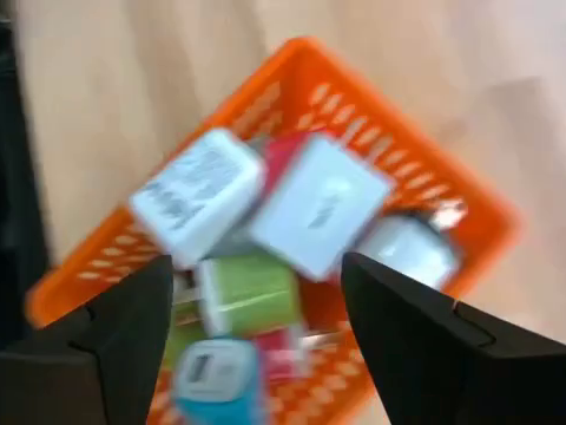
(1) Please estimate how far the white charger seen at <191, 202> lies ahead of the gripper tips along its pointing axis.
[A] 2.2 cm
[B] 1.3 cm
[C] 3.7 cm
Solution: C
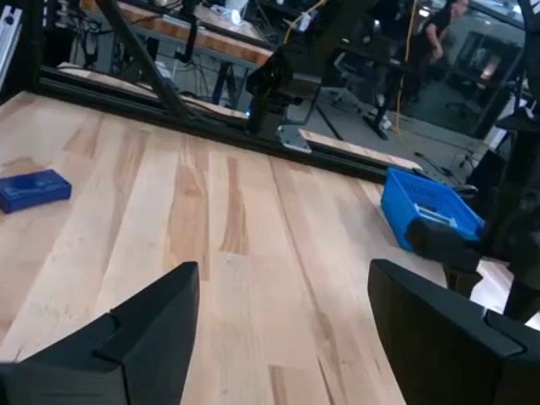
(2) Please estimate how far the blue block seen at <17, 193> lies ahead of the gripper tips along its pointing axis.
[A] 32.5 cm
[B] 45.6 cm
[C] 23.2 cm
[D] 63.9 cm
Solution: C
